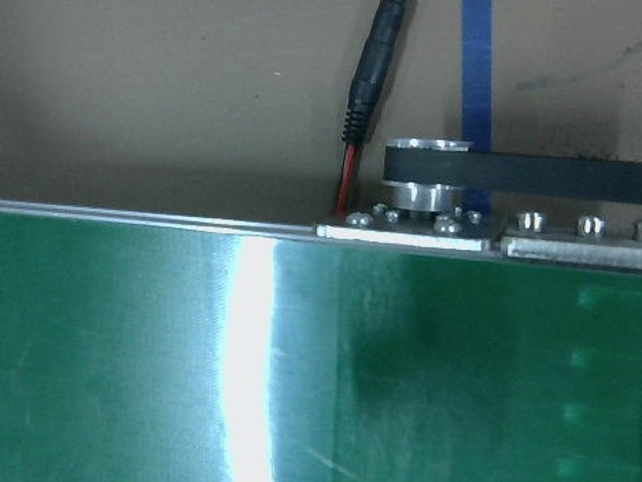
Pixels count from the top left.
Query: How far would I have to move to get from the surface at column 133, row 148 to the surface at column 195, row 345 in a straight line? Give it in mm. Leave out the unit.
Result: 110
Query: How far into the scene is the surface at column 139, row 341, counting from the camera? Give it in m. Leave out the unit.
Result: 0.197
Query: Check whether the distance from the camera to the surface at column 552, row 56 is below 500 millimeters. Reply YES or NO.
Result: YES
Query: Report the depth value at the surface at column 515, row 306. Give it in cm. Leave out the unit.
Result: 15.8
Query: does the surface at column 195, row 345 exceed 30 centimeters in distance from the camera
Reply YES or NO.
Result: NO
